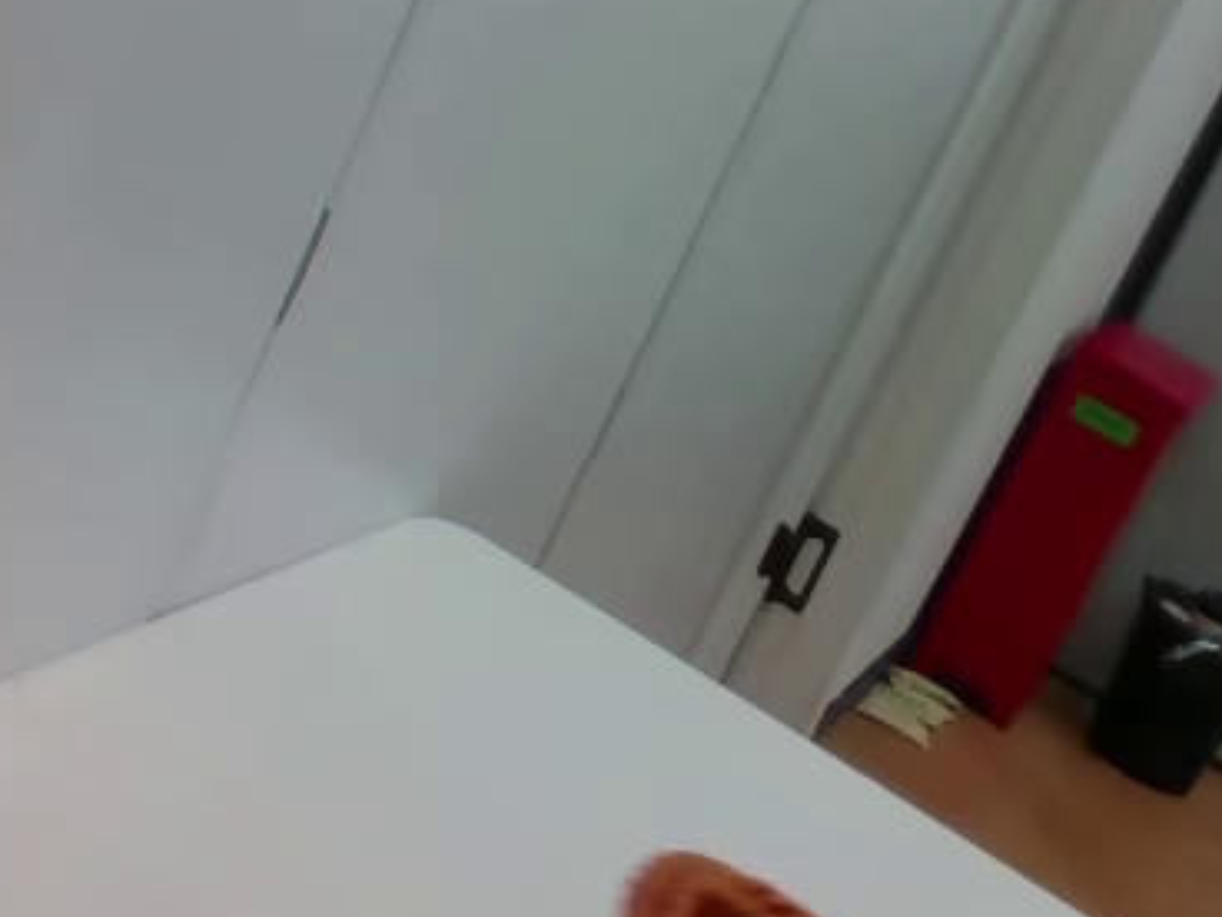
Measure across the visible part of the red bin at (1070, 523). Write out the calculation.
Real size ≈ 63.7 cm
Opposite edges: (951, 689), (1155, 338)
Apparent size = √((1155 - 951)² + (689 - 338)²) = 406 px
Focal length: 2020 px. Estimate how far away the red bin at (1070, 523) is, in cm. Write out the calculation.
Distance from the camera = focal length × real size / apparent size = 2020 × 63.7 / 406 = 316.9 cm
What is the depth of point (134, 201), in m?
0.55
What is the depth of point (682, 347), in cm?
111.9
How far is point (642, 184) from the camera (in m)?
0.92
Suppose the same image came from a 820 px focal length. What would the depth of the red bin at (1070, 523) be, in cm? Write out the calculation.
Distance from the camera = focal length × real size / apparent size = 820 × 63.7 / 406 = 128.7 cm
